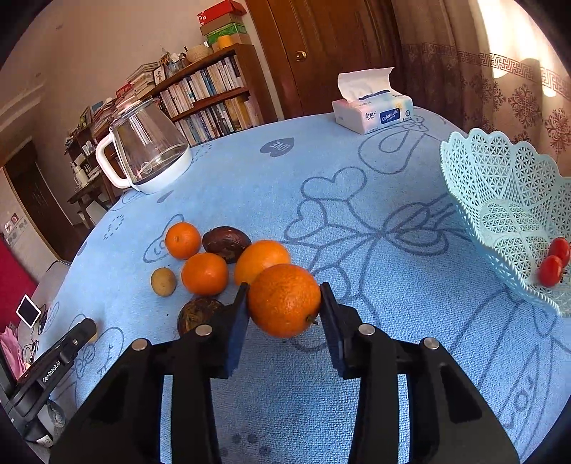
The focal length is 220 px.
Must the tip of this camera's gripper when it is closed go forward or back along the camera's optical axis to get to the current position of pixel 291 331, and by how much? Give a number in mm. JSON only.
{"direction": "back", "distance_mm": 28}

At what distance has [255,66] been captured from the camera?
1.000 metres

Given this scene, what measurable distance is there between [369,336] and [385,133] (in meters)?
0.328

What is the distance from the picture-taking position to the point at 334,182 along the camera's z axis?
240 millimetres

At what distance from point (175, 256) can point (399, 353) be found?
21.6 cm

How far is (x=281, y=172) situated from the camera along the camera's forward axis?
28.7 cm

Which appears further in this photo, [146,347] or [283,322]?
[283,322]

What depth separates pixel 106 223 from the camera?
1.166 feet

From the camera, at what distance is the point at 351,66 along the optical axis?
0.946 meters

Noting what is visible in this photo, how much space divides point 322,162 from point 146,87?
1488 millimetres

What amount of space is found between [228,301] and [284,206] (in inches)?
4.56

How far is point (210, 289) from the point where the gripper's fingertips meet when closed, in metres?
0.070

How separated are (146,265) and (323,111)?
4.324 ft

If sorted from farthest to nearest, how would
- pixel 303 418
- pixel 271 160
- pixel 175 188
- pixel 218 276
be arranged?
pixel 175 188
pixel 271 160
pixel 218 276
pixel 303 418

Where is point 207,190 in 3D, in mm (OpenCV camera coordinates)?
(-115, -66, 314)

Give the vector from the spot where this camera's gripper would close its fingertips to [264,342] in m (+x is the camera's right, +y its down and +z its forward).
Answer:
(-0.014, 0.038, 0.009)

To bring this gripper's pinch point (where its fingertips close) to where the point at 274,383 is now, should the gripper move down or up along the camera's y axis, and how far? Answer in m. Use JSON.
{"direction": "down", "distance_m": 0.058}

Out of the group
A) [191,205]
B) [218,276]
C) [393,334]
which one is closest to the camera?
[393,334]

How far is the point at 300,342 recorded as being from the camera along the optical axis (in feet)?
0.433

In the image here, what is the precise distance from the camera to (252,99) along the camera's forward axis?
1027 mm

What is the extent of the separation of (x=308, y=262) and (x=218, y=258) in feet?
0.241

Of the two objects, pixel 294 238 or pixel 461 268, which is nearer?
pixel 461 268

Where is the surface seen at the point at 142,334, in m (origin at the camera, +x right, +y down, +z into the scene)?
(-0.136, 0.097, 0.164)

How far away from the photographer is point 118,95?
1.038 meters

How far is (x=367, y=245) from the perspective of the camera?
6.69 inches

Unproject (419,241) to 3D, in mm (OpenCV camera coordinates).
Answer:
(113, 6, 156)

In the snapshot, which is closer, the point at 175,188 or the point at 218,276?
the point at 218,276
